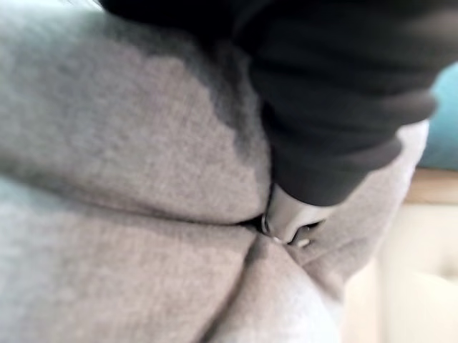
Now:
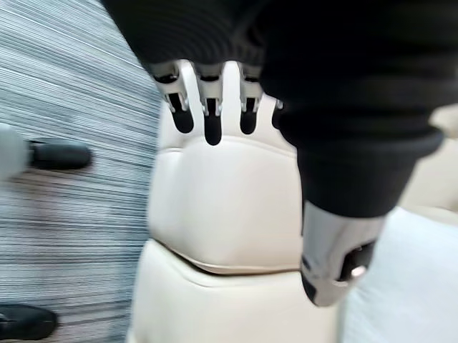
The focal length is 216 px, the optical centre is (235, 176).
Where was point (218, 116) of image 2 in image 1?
moved
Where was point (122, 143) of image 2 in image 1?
out of view
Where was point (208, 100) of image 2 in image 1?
moved
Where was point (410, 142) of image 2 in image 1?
on the gripper
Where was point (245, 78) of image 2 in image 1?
moved
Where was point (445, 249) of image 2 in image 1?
out of view
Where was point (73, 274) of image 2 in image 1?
out of view
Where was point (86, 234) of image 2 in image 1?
out of view
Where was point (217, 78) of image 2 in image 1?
moved
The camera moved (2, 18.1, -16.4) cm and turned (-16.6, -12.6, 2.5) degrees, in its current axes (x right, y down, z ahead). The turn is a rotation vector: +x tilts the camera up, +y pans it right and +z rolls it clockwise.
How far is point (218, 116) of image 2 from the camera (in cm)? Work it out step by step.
Match in image 1: it moved, so can't triangulate
Depth: about 16.3 cm
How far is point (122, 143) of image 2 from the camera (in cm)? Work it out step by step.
Match in image 1: out of view, so can't triangulate
Depth: about 57.0 cm
